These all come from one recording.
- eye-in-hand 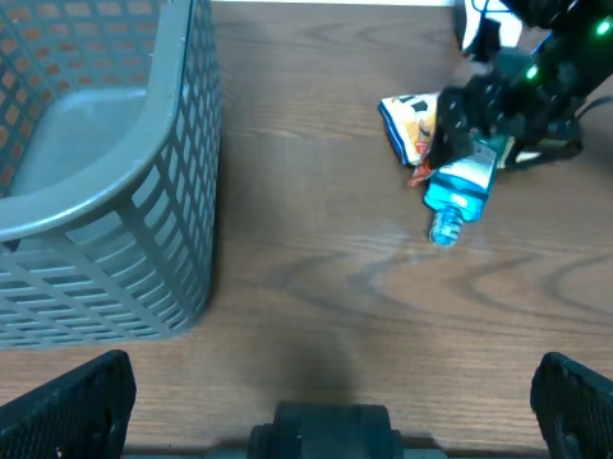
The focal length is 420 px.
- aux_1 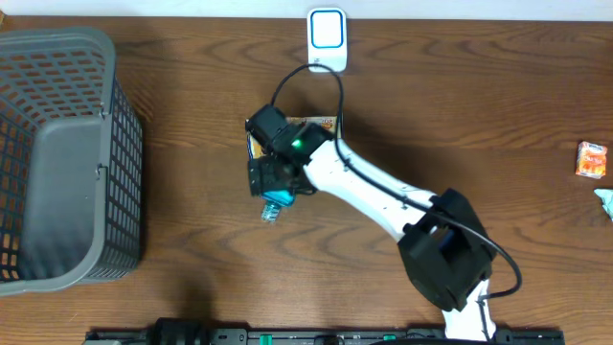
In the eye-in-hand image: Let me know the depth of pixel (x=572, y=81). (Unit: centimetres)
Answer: approx. 30 centimeters
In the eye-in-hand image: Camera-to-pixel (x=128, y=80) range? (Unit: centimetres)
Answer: approx. 59 centimeters
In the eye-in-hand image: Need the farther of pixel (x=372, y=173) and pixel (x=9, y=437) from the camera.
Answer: pixel (x=372, y=173)
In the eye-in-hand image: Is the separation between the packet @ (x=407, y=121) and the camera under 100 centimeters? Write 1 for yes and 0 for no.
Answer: 1
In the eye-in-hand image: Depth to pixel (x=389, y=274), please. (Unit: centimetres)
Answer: approx. 45 centimeters
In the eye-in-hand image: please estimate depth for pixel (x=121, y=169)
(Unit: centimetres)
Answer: approx. 18 centimeters
